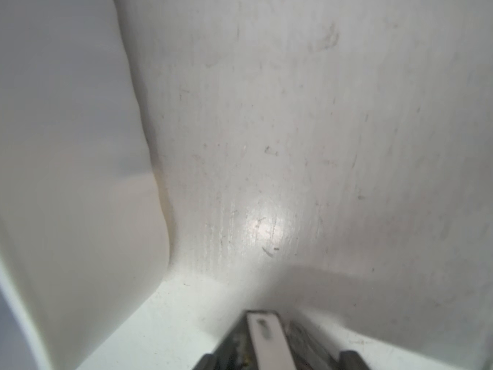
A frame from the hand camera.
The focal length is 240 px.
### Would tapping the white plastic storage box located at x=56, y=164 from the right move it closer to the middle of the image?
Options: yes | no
no

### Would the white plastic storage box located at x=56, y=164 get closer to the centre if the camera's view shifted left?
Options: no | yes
yes

